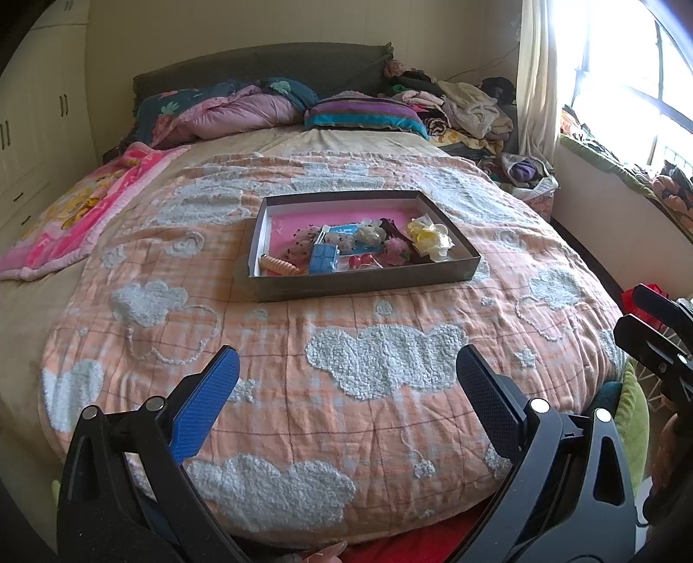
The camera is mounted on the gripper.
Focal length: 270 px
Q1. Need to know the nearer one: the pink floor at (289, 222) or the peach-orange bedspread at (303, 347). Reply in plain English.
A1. The peach-orange bedspread is nearer.

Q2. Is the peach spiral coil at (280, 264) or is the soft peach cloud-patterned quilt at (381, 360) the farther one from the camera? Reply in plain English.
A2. That's the peach spiral coil.

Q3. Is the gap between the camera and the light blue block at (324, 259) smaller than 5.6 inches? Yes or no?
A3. no

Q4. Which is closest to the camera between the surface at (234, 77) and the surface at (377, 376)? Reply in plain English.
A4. The surface at (377, 376) is closest.

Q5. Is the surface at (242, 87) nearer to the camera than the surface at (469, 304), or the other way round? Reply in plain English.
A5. Should be the surface at (469, 304).

